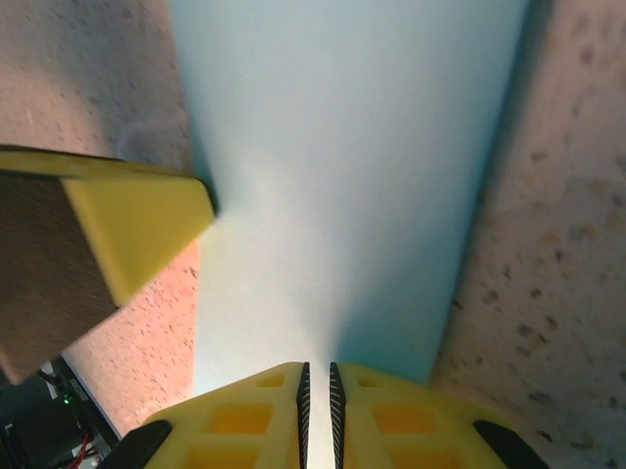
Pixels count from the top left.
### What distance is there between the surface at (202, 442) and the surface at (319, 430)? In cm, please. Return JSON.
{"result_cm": 7.2}

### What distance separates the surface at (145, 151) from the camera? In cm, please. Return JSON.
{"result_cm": 14.8}

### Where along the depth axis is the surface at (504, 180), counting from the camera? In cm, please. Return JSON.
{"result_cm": 6.2}

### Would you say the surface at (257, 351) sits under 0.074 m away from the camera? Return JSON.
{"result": false}

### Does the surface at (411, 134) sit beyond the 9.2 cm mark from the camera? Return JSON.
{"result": false}

